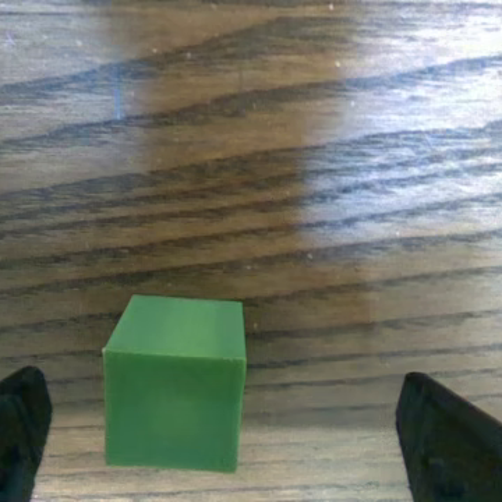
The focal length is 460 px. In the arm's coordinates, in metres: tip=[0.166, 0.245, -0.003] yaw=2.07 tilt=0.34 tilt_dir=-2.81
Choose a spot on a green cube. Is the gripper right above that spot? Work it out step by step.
Green cube: at (175, 384)
Spot straight below the gripper: (225, 391)
Error right in the image ≈ -0.009 m
Error up in the image ≈ 0.011 m
Image right, in the arm's axes = (cos(yaw), sin(yaw)) = (cos(2.07), sin(2.07)) = (-0.479, 0.878)
Image up, in the arm's axes = (-sin(yaw), cos(yaw)) = (-0.878, -0.479)
Move = error right × image right + error up × image up = -0.009 × (-0.479, 0.878) + 0.011 × (-0.878, -0.479) = (-0.005, -0.013) m
Target = tip + move = (0.166, 0.245) + (-0.005, -0.013) = (0.161, 0.232) m
Length of the move = √((-0.005)² + (-0.013)²) = 0.014 m
Lined up (within 0.02 m)? 0.014 < 0.02, so yes
